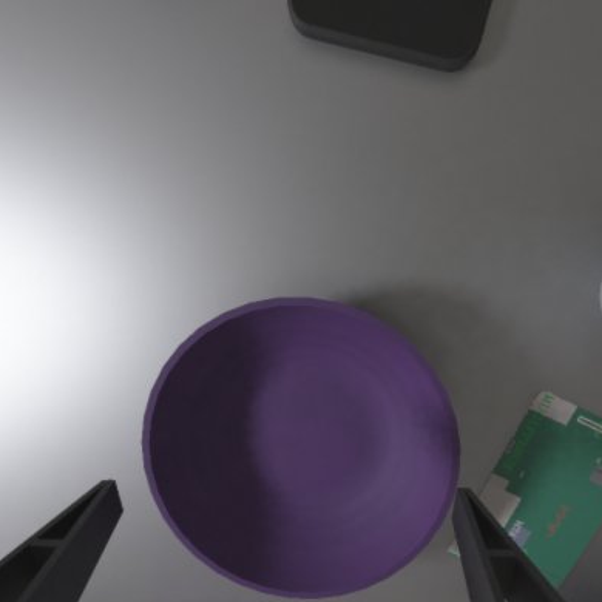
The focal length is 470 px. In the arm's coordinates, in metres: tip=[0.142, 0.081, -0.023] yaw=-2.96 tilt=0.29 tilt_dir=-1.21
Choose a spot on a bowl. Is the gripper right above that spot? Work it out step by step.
Bowl: at (301, 448)
Where the gripper would land: (317, 415)
Error right in the image ≈ -0.007 m
Error up in the image ≈ -0.015 m
Image right, in the arm's axes = (cos(yaw), sin(yaw)) = (cos(-2.96), sin(-2.96)) = (-0.984, -0.181)
Image up, in the arm's axes = (-sin(yaw), cos(yaw)) = (0.181, -0.984)
Move = error right × image right + error up × image up = -0.007 × (-0.984, -0.181) + (-0.015) × (0.181, -0.984) = (0.004, 0.016) m
Target = tip + move = (0.142, 0.081) + (0.004, 0.016) = (0.146, 0.097) m
Length of the move = √(0.004² + 0.016²) = 0.016 m
Lined up (within 0.02 m)? 0.016 < 0.02, so yes
